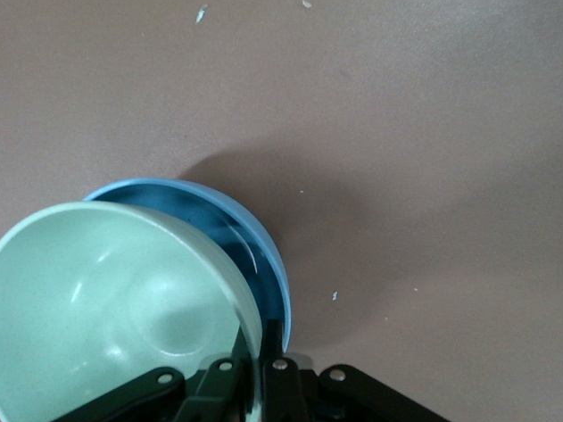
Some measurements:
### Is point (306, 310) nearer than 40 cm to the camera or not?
Yep.

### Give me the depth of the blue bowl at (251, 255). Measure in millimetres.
185 mm.

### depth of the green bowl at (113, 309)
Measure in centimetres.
17.7 cm.

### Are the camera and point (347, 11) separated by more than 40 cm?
Nope.

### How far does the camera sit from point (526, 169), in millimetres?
175 mm.

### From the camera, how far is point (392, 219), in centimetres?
19.4 cm.

